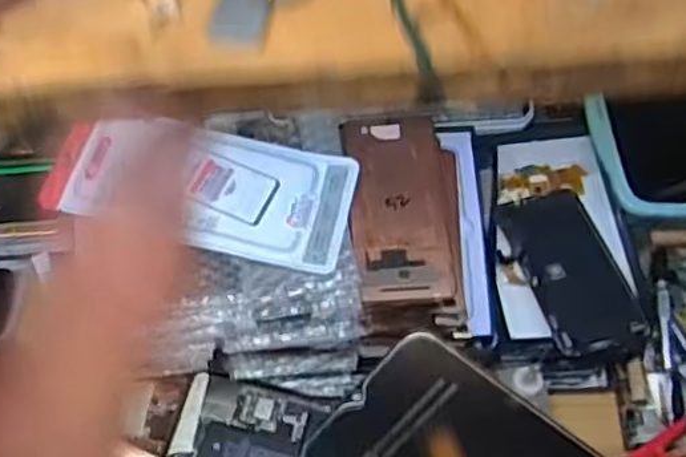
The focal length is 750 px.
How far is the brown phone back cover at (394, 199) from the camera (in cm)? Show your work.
Edges: (398, 119), (409, 302)
Real size ≈ 13.6 cm
Apparent size = √((409 - 398)² + (302 - 119)²) = 183 px
Distance from the camera = focal length × real size / apparent size = 750 × 13.6 / 183 = 55.7 cm
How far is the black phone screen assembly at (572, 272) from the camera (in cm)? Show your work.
Edges: (535, 196), (612, 350)
Real size ≈ 12.9 cm
Apparent size = √((612 - 535)² + (350 - 196)²) = 172 px
Distance from the camera = focal length × real size / apparent size = 750 × 12.9 / 172 = 56.2 cm
